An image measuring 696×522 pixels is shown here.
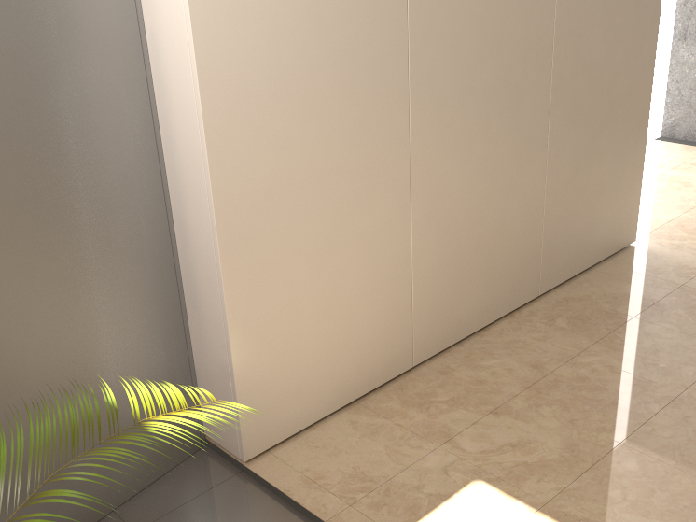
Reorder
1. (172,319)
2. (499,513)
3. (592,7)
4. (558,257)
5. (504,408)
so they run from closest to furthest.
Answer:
(499,513), (172,319), (504,408), (592,7), (558,257)

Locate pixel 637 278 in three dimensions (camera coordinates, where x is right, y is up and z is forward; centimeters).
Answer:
(128, -8, 375)

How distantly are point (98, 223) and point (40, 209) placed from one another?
0.62 ft

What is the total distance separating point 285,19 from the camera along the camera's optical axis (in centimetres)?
228

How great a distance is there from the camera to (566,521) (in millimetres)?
2325

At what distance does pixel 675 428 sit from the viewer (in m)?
2.71

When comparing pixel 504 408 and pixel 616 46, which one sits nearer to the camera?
pixel 504 408

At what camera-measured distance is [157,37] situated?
7.24 feet

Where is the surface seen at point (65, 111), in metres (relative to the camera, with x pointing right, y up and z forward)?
(-0.72, 0.38, 2.08)

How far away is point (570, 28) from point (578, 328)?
3.81 ft

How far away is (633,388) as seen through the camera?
293cm

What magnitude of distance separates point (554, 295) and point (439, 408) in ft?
3.35

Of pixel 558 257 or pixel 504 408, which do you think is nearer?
pixel 504 408

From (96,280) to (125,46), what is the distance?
0.64 meters

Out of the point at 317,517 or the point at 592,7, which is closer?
the point at 317,517

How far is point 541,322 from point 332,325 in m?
1.08

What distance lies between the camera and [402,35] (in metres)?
2.61

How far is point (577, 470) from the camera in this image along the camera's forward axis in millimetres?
2531

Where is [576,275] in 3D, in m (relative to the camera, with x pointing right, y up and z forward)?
(1.03, -0.07, 3.81)

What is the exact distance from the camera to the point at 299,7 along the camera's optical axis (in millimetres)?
2302

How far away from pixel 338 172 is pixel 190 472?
107 cm

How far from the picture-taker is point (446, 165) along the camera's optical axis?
9.62 feet

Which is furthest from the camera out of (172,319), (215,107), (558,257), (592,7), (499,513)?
(558,257)
